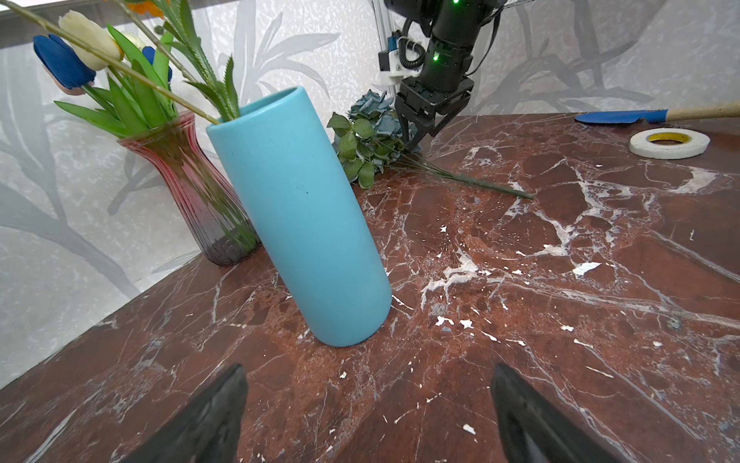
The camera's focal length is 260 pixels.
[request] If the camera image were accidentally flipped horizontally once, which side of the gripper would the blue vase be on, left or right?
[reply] right
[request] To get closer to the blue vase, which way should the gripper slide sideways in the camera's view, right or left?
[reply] left
